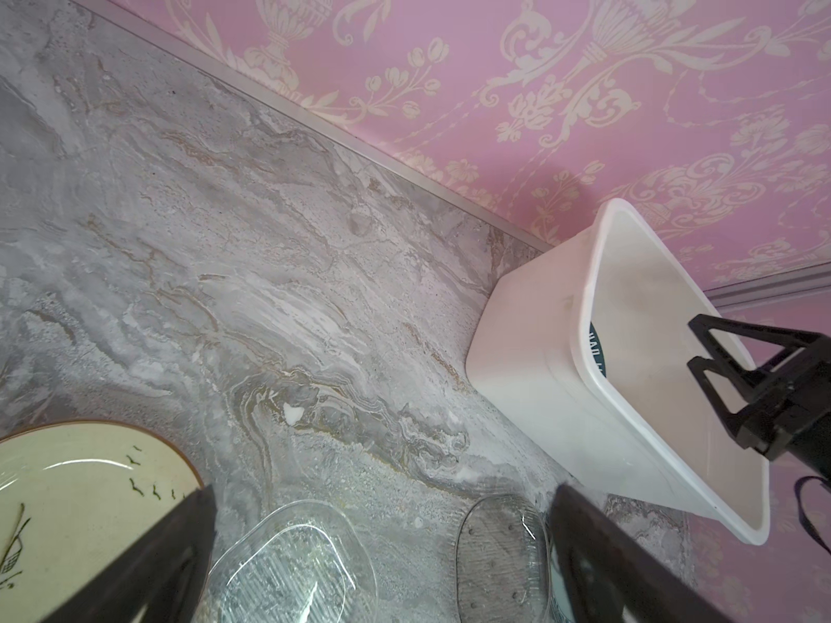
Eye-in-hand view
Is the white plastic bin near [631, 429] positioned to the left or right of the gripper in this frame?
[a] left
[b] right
b
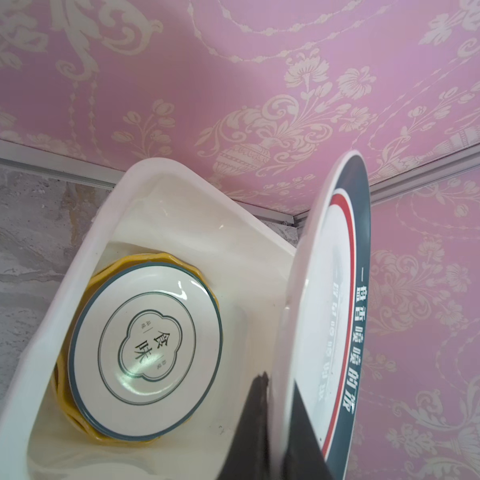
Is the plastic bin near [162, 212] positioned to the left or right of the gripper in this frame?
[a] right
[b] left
b
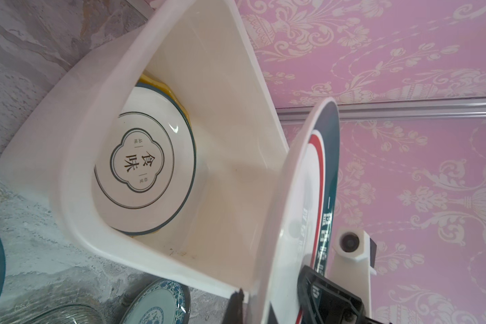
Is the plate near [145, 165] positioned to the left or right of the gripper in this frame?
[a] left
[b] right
a
